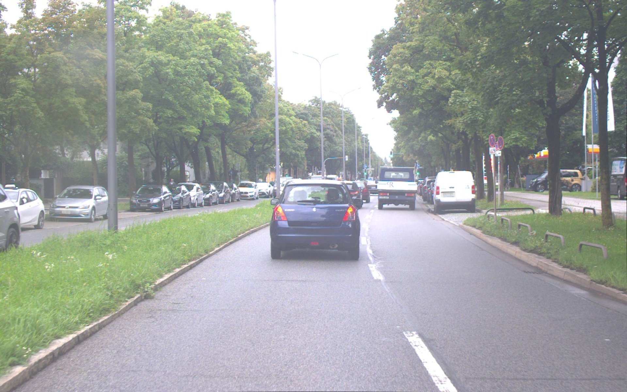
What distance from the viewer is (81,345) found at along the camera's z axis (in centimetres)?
978

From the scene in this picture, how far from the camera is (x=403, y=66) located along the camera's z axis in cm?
5776

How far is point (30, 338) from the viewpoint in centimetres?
867

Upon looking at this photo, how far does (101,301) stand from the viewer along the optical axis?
11188mm

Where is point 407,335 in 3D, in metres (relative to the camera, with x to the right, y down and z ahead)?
(0.91, 1.35, 10.65)

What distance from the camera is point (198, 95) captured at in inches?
2649

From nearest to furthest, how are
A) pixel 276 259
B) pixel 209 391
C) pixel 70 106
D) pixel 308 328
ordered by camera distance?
pixel 209 391 → pixel 308 328 → pixel 276 259 → pixel 70 106

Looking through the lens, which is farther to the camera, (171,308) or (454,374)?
(171,308)

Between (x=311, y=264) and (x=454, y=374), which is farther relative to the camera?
(x=311, y=264)

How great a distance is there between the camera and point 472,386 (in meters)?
8.11

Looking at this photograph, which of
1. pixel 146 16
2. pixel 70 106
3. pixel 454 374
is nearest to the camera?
pixel 454 374

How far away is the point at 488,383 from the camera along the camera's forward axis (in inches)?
320

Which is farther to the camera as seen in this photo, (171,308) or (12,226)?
(12,226)

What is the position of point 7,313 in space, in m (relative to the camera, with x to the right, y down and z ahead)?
(-2.44, 0.97, 8.96)

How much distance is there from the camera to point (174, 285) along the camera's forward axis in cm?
1496

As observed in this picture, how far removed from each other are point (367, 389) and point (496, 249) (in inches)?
626

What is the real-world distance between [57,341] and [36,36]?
38583 mm

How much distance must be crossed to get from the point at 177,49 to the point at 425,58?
14313mm

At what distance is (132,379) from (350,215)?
38.8 ft

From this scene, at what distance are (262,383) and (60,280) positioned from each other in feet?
16.5

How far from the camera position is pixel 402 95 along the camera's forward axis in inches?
2645

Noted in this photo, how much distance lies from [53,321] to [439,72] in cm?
4918

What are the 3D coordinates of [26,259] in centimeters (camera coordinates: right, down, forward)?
(-392, 92, 1542)
